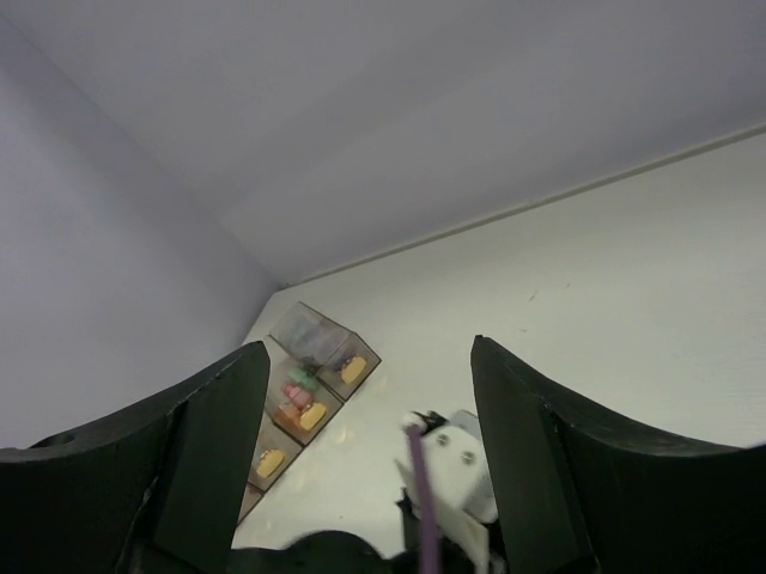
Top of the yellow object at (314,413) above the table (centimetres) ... 4.1
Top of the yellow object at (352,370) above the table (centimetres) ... 3.8
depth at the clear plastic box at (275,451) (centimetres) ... 60.3
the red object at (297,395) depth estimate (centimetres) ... 71.2
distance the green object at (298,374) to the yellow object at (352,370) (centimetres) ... 14.8
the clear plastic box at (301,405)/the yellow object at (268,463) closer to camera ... yellow object
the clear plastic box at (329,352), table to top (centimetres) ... 6.0
